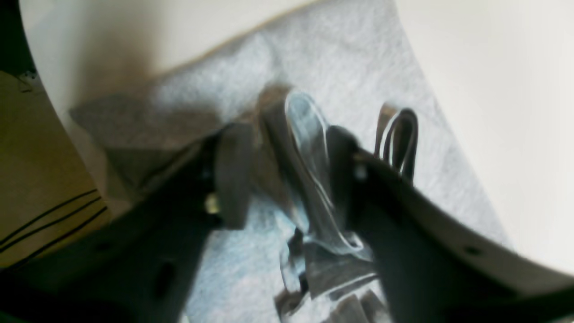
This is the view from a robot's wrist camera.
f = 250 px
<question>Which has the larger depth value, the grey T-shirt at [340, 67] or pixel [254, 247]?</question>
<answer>grey T-shirt at [340, 67]</answer>
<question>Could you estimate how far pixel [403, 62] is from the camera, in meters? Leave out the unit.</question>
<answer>0.194</answer>
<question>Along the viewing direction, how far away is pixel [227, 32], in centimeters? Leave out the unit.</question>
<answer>18.5</answer>
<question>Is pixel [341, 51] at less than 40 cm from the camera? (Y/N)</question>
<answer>Y.</answer>
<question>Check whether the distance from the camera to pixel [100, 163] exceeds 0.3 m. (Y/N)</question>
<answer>N.</answer>
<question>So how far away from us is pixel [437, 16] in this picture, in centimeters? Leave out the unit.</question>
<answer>19.9</answer>
